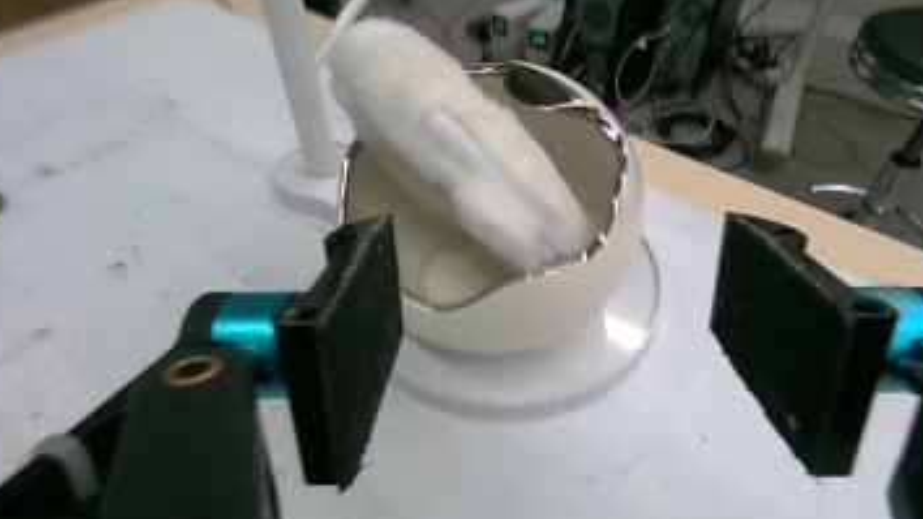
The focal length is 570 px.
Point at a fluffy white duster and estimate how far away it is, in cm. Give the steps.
Pixel: (400, 82)
Edges: (340, 41), (573, 254)
Size in the image = sqrt((573 - 340)**2 + (254 - 41)**2) = 316 px
True size ~ 10.7 cm
Depth = focal length * true size / size in the image = 570 * 10.7 / 316 = 19.3 cm
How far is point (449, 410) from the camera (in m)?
0.262
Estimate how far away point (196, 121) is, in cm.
41.6
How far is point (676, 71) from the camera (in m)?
1.622
